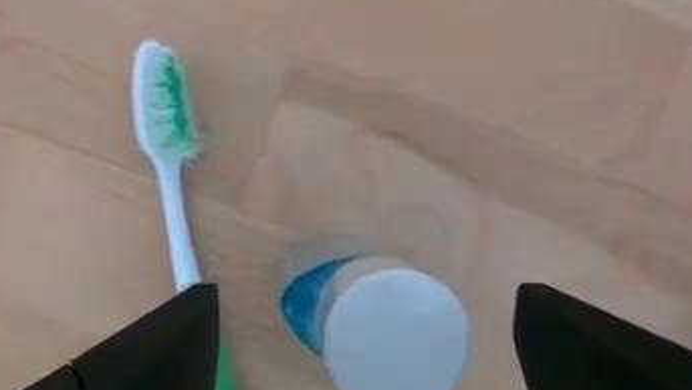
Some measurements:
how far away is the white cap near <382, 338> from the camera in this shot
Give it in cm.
10.7 cm
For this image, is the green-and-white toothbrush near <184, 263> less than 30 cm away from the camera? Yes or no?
yes
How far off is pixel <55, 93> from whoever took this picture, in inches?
7.0 in
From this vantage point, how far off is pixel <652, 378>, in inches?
2.9 in
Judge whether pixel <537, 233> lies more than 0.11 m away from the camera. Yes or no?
yes
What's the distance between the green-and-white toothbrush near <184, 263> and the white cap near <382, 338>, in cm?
9.0 cm
